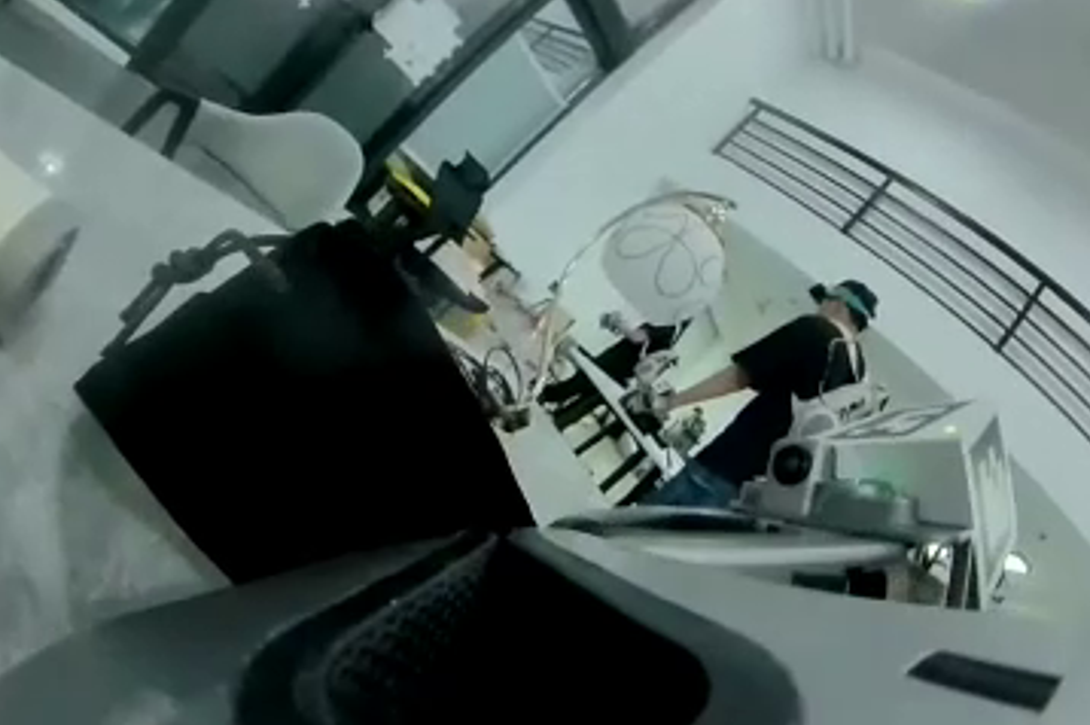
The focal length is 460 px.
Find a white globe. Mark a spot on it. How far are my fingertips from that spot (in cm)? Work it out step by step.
Where the fingertips would meet: at (524, 517), depth: about 11.0 cm
White globe: at (668, 257), depth: about 44.2 cm
Forward = object depth - fingertip depth = 44.2 - 11.0 = 33.2 cm
Right of the fingertips: about 16.7 cm
Down from the fingertips: about -10.2 cm
Straight-line distance = sqrt(forward^2 + right^2 + down^2) = sqrt(33.2^2 + 16.7^2 + (-10.2)^2) = 38.5 cm
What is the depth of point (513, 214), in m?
3.662
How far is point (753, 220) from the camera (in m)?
3.576
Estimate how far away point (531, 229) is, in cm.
384.8
